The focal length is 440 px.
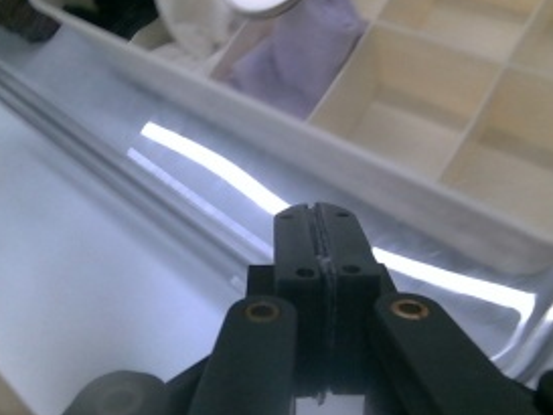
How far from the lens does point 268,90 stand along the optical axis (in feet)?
0.692

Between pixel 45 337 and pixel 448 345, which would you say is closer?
pixel 448 345

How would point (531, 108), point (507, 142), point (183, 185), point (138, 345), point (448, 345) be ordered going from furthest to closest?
point (183, 185)
point (138, 345)
point (507, 142)
point (531, 108)
point (448, 345)

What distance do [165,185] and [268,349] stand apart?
0.204m

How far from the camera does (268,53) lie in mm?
213

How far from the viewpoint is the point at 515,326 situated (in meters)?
0.181

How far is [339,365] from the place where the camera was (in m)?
0.083

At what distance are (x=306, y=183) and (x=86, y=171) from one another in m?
0.144

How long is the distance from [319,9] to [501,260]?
12.7 centimetres

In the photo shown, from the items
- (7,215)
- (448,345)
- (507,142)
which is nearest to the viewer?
(448,345)

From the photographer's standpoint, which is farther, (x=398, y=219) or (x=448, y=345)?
(x=398, y=219)

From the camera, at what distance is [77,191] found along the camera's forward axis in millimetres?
273

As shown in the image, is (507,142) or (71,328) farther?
(71,328)

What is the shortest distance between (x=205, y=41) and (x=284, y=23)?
49 mm

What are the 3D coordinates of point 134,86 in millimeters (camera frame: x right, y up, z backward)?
(-92, 79, -285)

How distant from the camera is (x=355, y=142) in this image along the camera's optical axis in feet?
0.747

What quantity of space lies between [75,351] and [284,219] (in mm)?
184

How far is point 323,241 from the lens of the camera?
9.6 cm

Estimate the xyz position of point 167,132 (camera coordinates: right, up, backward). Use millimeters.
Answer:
(-66, 45, -266)

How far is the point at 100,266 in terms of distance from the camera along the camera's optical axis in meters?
0.251

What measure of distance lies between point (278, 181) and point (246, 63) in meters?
0.062

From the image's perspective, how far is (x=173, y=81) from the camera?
0.220m

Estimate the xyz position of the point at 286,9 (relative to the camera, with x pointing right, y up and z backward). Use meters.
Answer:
(0.004, 0.076, -0.170)
